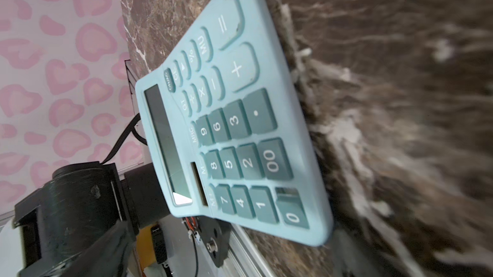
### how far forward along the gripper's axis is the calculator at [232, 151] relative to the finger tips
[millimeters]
29

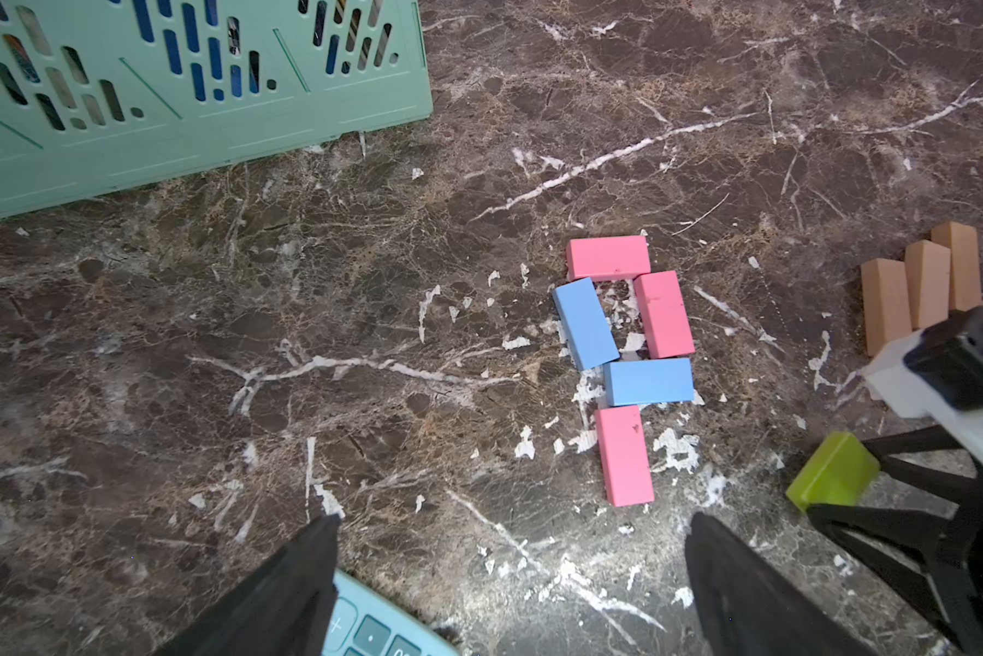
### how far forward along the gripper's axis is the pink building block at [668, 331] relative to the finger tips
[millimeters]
176

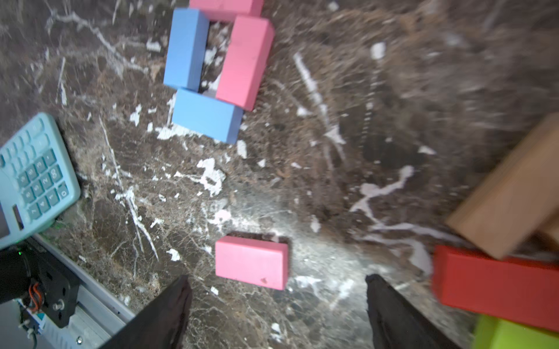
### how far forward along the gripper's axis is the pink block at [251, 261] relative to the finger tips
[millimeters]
49

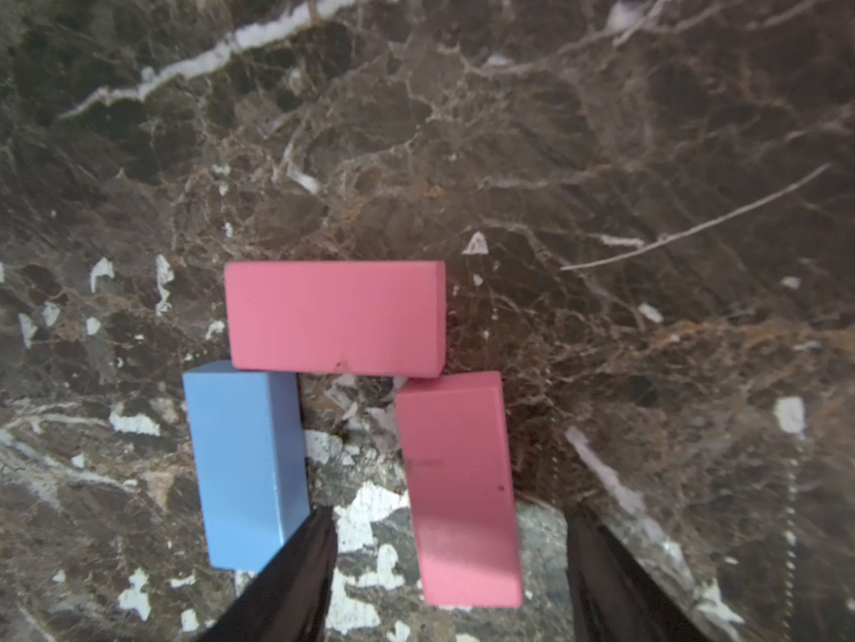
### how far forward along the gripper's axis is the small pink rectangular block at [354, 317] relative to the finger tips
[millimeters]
23

